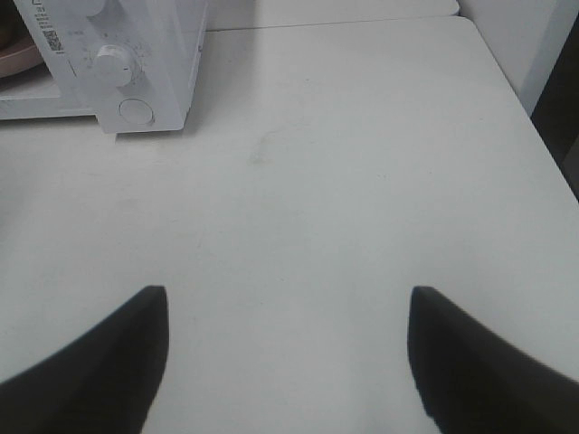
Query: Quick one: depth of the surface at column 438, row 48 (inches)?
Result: 25 in.
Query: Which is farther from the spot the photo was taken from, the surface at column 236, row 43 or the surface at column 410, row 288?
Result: The surface at column 236, row 43.
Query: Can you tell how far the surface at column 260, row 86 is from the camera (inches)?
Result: 23 in.
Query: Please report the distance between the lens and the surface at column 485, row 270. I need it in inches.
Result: 16 in.
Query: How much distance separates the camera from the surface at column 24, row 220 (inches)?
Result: 18 in.
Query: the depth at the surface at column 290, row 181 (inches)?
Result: 19 in.
